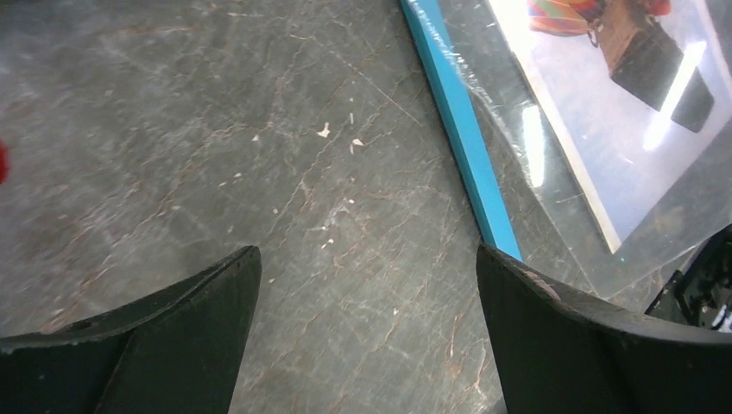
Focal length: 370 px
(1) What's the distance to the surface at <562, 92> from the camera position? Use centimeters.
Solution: About 34.1 cm.
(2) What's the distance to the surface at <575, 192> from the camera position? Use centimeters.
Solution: Looks like 35.5 cm.
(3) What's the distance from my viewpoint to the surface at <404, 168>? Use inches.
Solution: That's 11.1 in.
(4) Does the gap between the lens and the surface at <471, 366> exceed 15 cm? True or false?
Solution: True.
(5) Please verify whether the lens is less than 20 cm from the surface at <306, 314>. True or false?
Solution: False.
